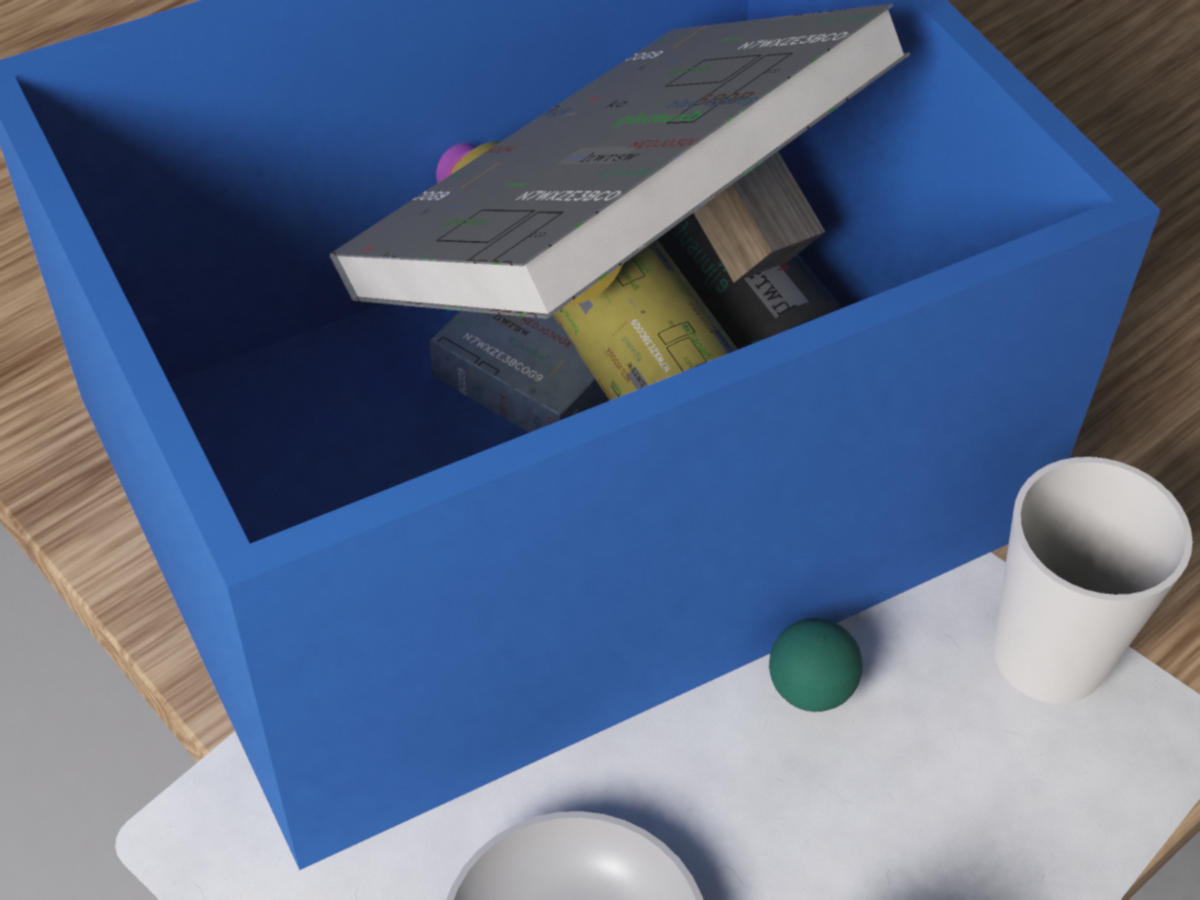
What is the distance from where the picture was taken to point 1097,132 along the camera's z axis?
3.564ft

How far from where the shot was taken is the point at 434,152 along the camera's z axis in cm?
91.9

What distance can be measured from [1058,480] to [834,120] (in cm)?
23.0

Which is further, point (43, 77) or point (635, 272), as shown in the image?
point (635, 272)

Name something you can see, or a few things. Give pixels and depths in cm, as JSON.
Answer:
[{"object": "cup", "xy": [1090, 549], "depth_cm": 83.3}, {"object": "book", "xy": [617, 164], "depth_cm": 73.0}]

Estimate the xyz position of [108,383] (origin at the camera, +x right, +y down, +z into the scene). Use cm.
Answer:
(-20.3, -2.8, 74.5)

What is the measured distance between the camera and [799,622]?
2.697 ft

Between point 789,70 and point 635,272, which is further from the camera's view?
point 635,272

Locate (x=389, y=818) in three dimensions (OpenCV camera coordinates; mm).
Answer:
(-92, 161, 786)

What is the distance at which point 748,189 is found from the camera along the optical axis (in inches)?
34.63

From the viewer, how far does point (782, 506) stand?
75.5 cm

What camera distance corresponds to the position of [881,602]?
87.2cm

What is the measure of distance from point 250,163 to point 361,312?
136 millimetres

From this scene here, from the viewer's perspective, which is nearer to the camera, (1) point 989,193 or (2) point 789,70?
(2) point 789,70

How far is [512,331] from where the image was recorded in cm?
93.3

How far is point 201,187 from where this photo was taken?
0.860 m

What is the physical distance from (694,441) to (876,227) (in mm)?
278

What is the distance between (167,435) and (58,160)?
22.2 centimetres
